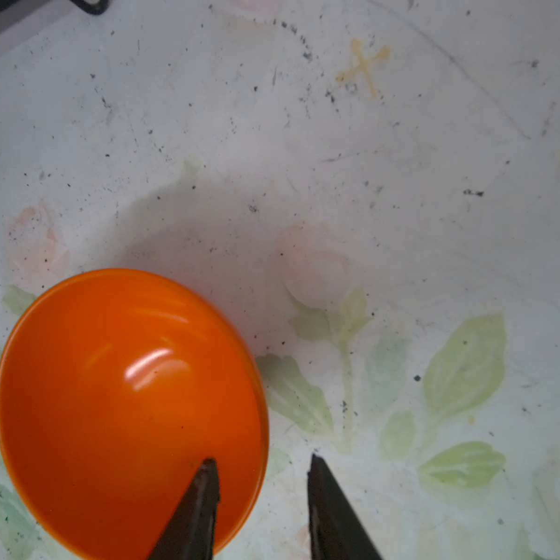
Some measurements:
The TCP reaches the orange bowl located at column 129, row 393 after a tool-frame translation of 0.07 meters left, 0.03 meters down and 0.06 meters forward.
